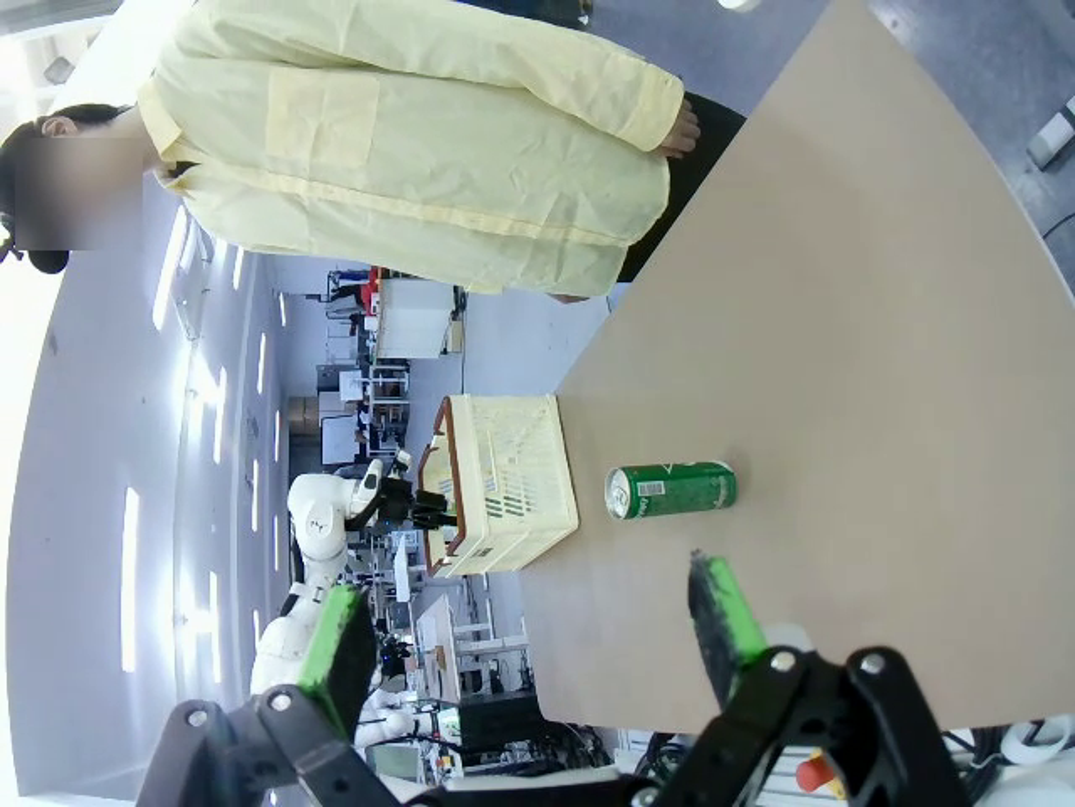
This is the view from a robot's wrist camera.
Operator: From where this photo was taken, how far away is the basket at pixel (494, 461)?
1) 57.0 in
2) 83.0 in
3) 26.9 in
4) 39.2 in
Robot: 4
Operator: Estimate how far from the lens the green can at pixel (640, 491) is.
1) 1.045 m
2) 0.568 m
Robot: 2
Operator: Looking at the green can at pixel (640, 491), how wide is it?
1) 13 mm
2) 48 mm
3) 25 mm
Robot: 2
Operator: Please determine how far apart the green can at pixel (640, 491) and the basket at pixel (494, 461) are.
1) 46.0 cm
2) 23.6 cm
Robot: 1
